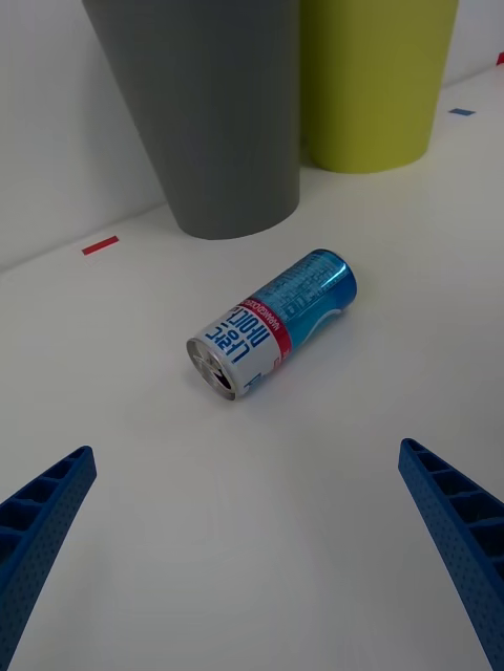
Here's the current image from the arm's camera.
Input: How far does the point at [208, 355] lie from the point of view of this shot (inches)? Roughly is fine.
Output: 11 in
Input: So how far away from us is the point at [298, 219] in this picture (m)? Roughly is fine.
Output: 0.47 m
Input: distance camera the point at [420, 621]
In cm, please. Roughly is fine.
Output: 18 cm
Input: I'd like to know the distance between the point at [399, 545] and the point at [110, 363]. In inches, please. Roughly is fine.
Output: 10 in
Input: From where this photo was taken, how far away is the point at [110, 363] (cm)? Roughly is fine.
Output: 35 cm
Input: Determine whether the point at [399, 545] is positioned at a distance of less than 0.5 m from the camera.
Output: yes
